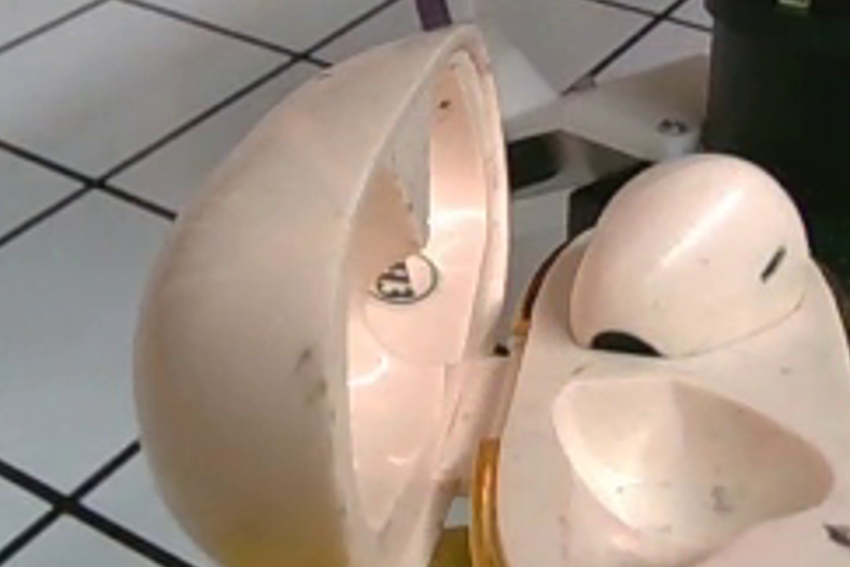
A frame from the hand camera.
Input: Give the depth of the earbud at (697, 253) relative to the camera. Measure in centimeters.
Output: 8.9
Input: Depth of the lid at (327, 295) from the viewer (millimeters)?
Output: 63
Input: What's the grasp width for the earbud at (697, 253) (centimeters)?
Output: 1.5
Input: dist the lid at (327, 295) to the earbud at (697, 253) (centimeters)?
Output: 3.1
